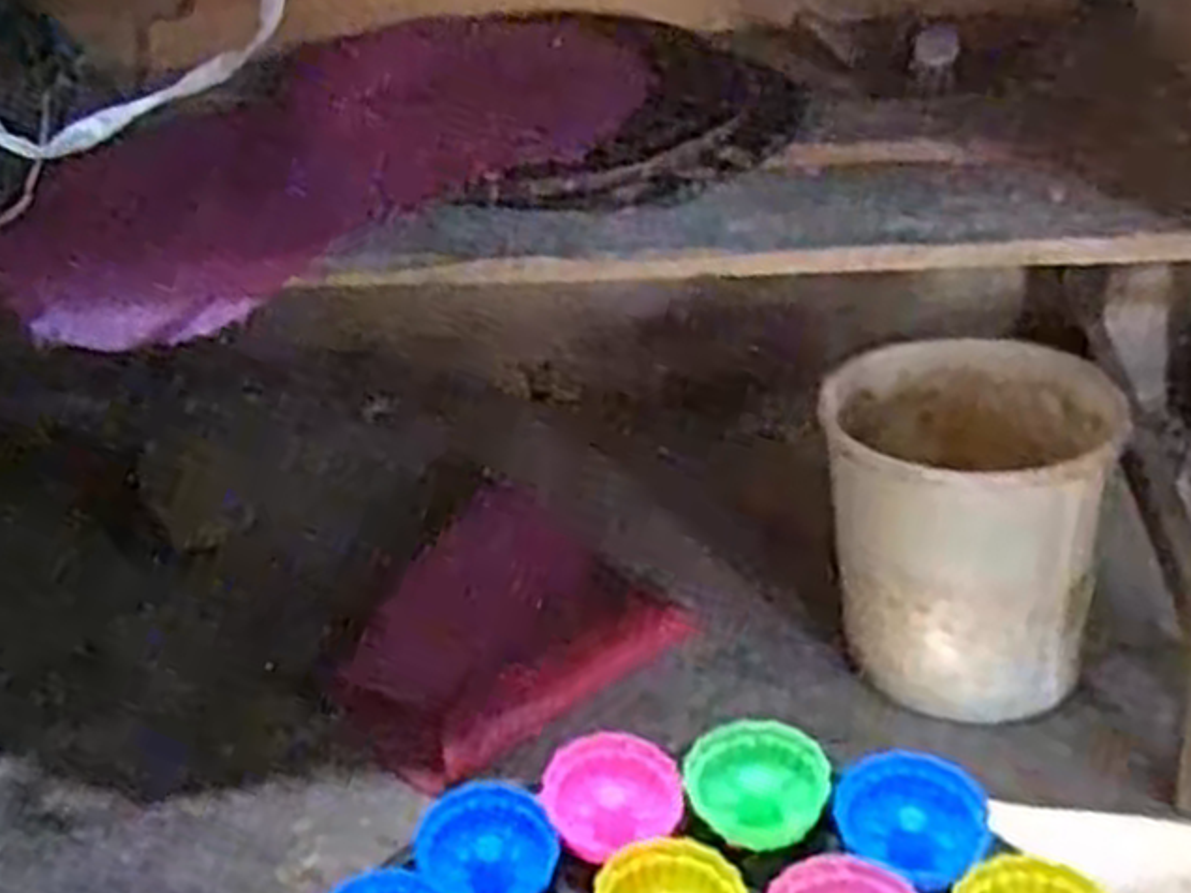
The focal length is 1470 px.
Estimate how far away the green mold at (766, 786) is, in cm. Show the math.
Edge pixels: (682, 785), (834, 785)
Real span ≈ 6.9 cm
Span in the image = 834 - 682 = 152 px
Distance from the camera = focal length · real span / span in the image = 1470 · 6.9 / 152 = 66.7 cm
